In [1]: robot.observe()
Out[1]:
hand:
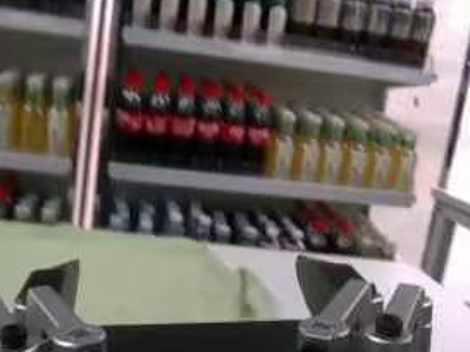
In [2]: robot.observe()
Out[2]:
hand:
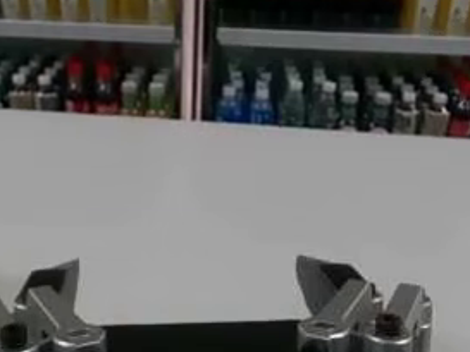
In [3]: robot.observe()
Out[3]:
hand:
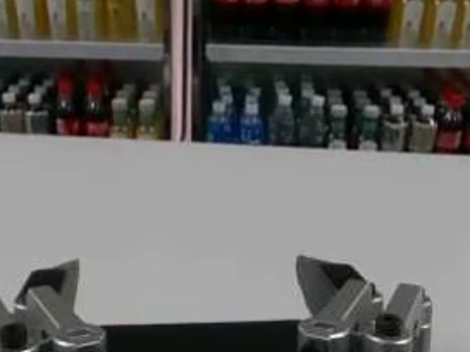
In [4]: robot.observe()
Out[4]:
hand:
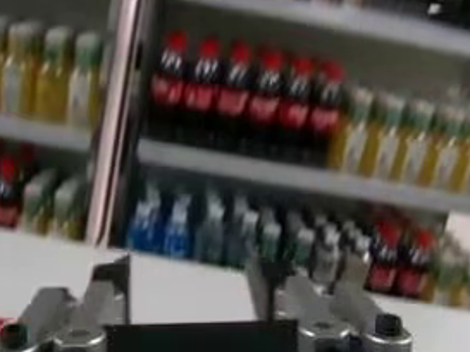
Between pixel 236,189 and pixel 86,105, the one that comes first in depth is pixel 86,105.
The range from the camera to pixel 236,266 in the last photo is 1.29 m.
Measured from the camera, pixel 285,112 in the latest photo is 1.26 m away.
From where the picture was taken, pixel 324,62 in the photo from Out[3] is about 1.35 m away.
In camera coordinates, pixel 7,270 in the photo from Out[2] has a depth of 0.35 m.
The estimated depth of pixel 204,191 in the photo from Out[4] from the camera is 1.45 m.
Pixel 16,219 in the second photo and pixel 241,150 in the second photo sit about 0.21 m from each other.
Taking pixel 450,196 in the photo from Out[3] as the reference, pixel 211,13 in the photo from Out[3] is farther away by 0.84 m.
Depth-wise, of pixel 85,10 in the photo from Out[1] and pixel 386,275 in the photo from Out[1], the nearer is pixel 386,275 in the photo from Out[1].
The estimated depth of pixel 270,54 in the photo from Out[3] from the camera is 1.33 m.
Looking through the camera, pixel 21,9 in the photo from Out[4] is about 1.43 m away.
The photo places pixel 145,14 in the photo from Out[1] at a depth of 1.49 m.
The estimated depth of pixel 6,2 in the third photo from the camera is 1.32 m.
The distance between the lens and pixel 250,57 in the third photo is 1.34 m.
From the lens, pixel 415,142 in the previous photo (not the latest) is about 1.41 m away.
